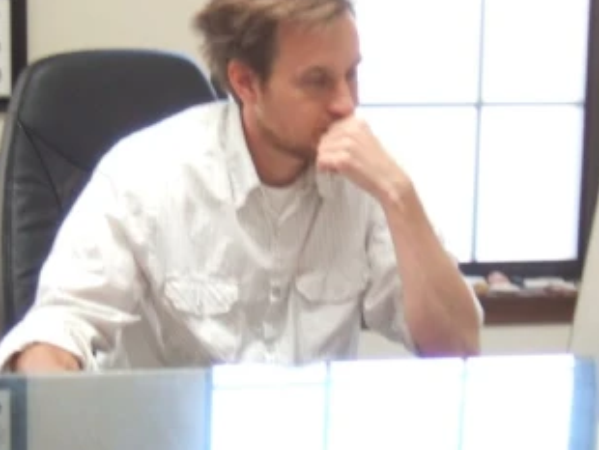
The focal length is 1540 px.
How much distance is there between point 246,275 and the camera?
83.2 inches

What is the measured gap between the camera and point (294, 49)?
207 cm

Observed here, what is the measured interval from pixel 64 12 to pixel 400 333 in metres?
1.29

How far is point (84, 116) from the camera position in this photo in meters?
2.26

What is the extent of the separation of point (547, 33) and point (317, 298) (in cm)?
158

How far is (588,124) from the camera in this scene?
3.56 m

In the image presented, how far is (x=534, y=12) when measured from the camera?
11.5 feet

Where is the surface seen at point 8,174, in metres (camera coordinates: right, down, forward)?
(-0.42, -0.07, 2.21)

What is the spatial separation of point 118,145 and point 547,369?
0.82 metres

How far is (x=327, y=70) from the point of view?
208 cm

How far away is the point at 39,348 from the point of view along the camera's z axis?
178 cm

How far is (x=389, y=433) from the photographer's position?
1.34 m

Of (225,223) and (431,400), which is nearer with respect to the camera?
(431,400)

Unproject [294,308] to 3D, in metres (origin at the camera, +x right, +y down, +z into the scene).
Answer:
(-0.01, 0.12, 2.14)

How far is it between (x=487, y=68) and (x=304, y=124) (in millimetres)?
1515

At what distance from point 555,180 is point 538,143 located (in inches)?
3.8

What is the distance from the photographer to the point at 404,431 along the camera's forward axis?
1353 mm

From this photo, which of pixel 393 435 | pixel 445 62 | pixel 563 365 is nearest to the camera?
pixel 393 435

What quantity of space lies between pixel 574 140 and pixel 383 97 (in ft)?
1.54

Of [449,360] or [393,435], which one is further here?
[449,360]

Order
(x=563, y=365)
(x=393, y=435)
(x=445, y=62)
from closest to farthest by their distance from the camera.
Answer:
(x=393, y=435) → (x=563, y=365) → (x=445, y=62)

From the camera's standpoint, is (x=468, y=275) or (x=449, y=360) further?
(x=468, y=275)

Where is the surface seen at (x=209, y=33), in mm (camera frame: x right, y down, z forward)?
(-125, -265, 2139)
